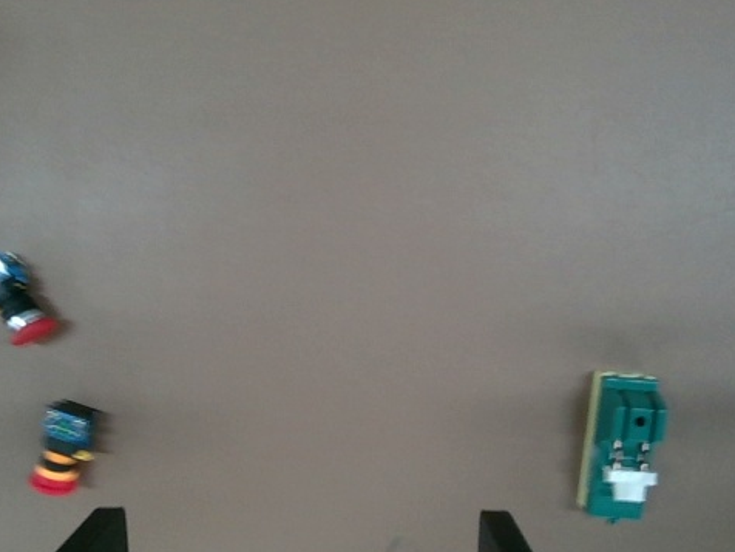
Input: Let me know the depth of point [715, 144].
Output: 51.1 centimeters
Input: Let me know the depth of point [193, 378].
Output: 51.3 centimeters
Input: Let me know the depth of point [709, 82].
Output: 50.9 centimeters
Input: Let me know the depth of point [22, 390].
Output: 51.1 centimeters
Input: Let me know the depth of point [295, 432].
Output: 51.6 centimeters
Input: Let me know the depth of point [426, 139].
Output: 50.6 centimeters
